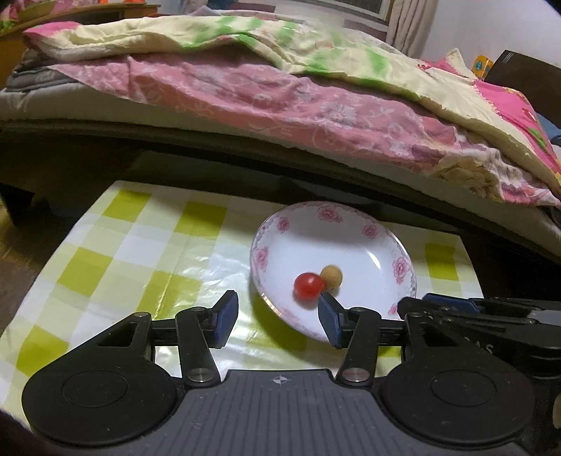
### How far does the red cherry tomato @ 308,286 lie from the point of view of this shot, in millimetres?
Close to 247 mm.

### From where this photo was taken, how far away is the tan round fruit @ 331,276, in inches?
Approximately 10.2 in.

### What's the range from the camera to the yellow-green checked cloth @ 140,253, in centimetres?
That's 26.5 cm.

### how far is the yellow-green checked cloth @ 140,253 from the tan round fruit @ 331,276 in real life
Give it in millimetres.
It's about 211 mm.

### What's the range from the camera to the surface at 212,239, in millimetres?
Estimated at 299 mm.

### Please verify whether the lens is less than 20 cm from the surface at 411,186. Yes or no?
No.

